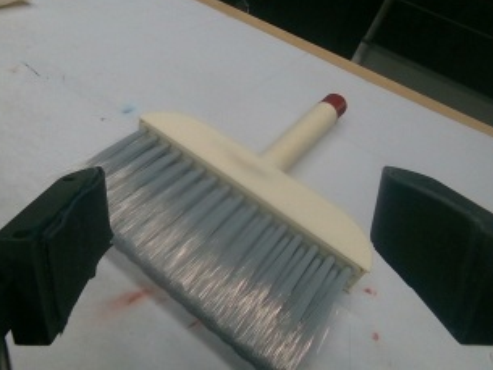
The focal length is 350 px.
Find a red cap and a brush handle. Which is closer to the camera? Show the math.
Red cap: pixel (335, 99), depth ~ 30.5 cm
Brush handle: pixel (285, 151), depth ~ 24.5 cm
Compare the depths: 24.5 < 30.5
Closer to the camera: brush handle
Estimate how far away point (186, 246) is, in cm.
17.1
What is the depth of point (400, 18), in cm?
144.4
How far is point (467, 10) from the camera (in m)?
1.31
